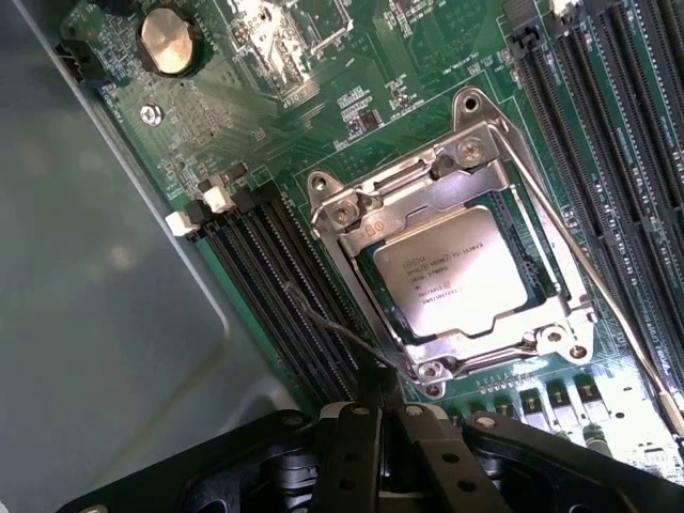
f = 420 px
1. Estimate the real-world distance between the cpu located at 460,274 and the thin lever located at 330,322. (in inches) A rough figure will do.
My estimate is 2 inches.
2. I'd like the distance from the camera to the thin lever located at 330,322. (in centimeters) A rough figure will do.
Somewhere near 17 centimeters.
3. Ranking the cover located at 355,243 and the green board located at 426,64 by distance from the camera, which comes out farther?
The cover is more distant.
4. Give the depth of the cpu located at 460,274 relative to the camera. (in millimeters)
It's roughly 141 millimeters from the lens.
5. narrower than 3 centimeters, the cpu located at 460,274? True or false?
false
